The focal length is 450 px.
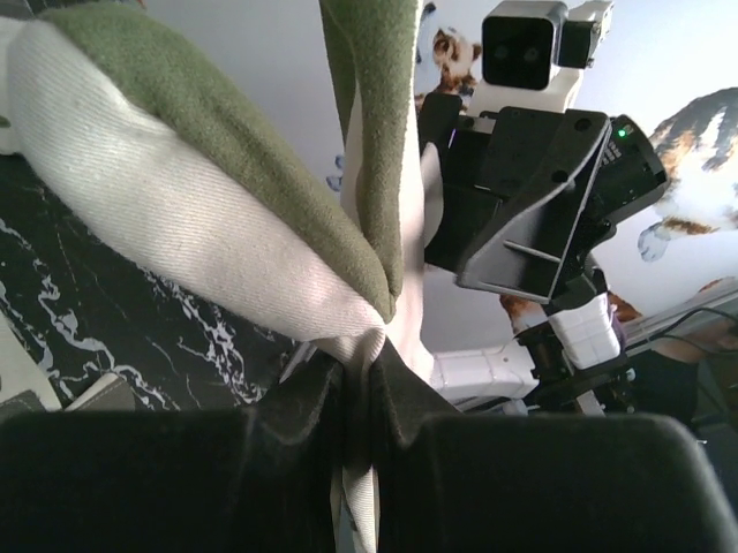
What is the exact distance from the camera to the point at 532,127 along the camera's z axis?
24.9 cm

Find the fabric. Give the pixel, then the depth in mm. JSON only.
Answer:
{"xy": [174, 220], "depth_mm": 88}

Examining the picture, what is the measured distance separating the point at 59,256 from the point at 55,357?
0.338 ft

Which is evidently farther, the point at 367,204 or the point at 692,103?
the point at 692,103

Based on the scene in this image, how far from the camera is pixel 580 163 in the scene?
21.8 cm

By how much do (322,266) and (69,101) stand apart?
0.06 meters

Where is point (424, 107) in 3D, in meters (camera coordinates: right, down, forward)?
(0.039, -0.104, 0.270)

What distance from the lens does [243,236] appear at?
9.4 cm

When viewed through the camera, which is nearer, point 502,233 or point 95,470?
point 95,470

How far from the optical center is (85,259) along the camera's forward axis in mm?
442

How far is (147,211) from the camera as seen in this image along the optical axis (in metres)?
0.09

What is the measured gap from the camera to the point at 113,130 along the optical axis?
0.260ft

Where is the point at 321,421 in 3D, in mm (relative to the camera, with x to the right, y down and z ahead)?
(-6, 23, 75)

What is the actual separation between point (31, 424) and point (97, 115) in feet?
0.20

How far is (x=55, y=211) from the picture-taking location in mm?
438

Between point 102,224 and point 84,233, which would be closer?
point 102,224

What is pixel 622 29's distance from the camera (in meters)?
0.60

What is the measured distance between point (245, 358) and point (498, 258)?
1.428 ft
